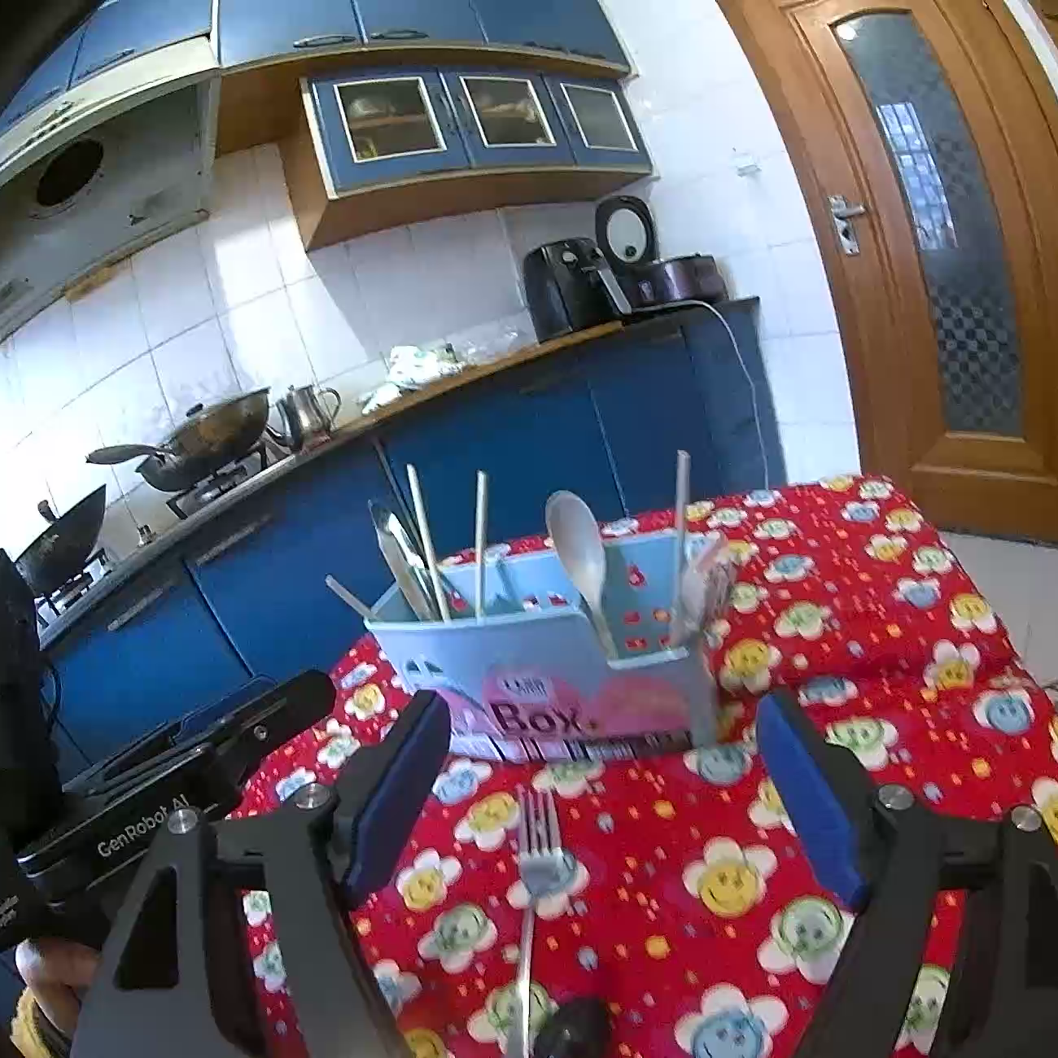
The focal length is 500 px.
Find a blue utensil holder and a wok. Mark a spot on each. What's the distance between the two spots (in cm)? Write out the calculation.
Blue utensil holder: pixel (528, 684), depth: about 25.6 cm
Wok: pixel (216, 435), depth: about 67.8 cm
Offset in the image plane: about 71.4 cm
Depth offset = 67.8 - 25.6 = 42.2 cm
Distance = sqrt(offset in the image plane^2 + depth offset^2) = sqrt(71.4^2 + 42.2^2) = 82.9 cm
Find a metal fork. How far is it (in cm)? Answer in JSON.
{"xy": [542, 861], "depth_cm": 21.8}
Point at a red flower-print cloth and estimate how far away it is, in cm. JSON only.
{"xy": [687, 905], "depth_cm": 17.7}
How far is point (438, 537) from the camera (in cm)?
85.7
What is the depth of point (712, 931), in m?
0.16
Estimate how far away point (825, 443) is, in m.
1.49
